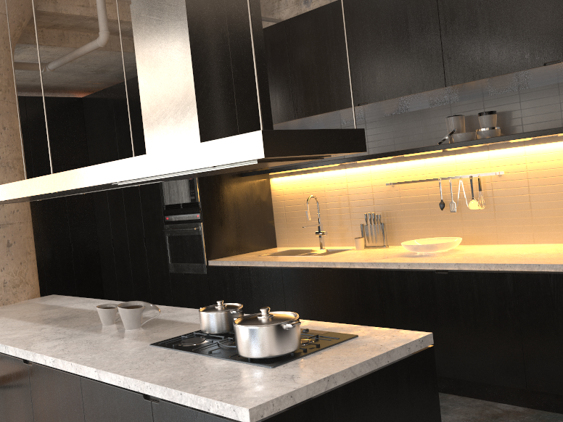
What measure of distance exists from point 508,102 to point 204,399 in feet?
13.1

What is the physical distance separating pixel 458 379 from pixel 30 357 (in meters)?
2.94

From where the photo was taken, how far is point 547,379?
13.5 feet

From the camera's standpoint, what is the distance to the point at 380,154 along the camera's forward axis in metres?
5.62

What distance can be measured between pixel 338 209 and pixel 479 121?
1.85 meters

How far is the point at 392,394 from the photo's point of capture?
2.42m

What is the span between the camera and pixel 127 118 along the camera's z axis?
7.34m

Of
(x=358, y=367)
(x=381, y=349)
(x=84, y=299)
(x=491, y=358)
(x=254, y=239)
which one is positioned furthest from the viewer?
(x=254, y=239)

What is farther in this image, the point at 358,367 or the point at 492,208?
the point at 492,208

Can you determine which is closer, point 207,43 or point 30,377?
point 207,43

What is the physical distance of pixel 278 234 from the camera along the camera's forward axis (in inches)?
284

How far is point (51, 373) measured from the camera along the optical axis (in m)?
2.91

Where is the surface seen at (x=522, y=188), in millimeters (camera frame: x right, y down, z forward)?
(1918, -177, 5165)

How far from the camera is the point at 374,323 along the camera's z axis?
5068 mm

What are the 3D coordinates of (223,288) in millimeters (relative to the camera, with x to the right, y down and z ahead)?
(-572, 765, 6378)

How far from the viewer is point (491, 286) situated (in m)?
4.33

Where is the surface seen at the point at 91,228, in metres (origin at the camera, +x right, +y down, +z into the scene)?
(-2.40, 0.22, 8.05)

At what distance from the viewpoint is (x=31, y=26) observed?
5.82m

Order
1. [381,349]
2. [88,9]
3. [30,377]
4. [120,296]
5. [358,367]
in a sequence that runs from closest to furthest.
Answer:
[358,367], [381,349], [30,377], [88,9], [120,296]

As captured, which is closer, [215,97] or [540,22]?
[215,97]

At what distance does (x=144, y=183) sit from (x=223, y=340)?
1.07 metres

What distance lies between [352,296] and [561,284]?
1687 millimetres

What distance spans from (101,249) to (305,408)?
641 centimetres
